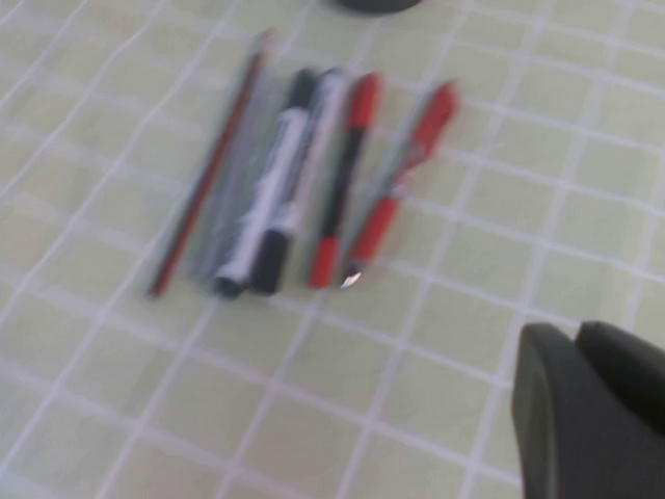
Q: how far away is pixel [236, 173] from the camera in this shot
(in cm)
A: 34.7
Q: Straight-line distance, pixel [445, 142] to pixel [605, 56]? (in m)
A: 0.119
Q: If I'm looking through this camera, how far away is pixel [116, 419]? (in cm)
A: 28.3
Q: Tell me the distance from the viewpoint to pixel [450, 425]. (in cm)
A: 27.4
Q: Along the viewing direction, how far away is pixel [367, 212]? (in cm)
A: 33.5
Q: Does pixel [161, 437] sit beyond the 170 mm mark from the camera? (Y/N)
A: Y
